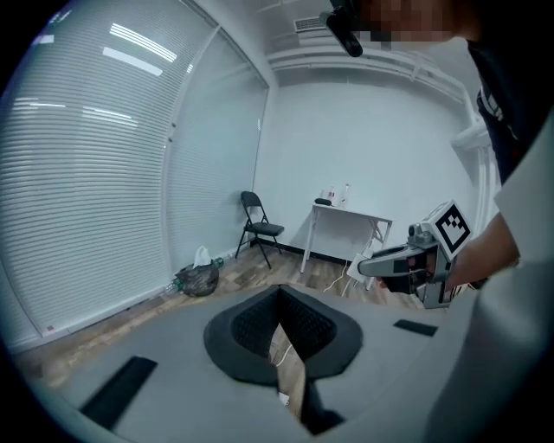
- true distance the spot at [331, 130] to the spot at [241, 272]: 2.05 m
- Euclidean distance the spot at [357, 184] to the spot at [357, 271]: 1.62 m
- nearest pick (the spot at [282, 214], the spot at [357, 184]): the spot at [357, 184]
- depth to the spot at [241, 272]: 1.25 m
